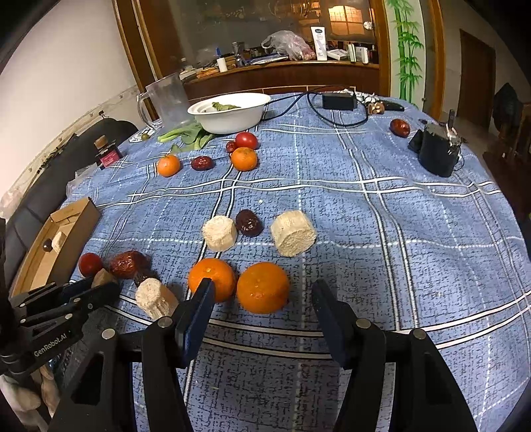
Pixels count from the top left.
Measured across, the pale rough chunk at pixel <294, 234> comes to 2.9 cm.
The real-world width of the orange at pixel <262, 290> is close to 3.2 cm.
In camera coordinates, the pale rough chunk at pixel <294, 234> has a depth of 14.0 cm.
